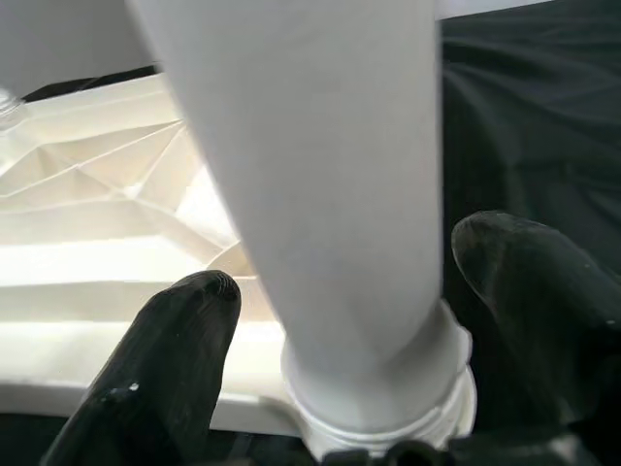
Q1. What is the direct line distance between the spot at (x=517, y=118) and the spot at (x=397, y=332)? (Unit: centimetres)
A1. Approx. 28.0 centimetres.

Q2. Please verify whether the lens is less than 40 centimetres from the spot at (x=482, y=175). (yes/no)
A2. Yes.

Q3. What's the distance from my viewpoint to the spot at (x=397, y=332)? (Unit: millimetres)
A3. Approx. 82 millimetres.

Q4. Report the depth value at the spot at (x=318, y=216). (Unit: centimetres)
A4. Approx. 6.3 centimetres.

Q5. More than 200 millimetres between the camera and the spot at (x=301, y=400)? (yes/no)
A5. No.

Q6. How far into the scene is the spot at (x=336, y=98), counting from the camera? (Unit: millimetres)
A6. Approx. 52 millimetres.

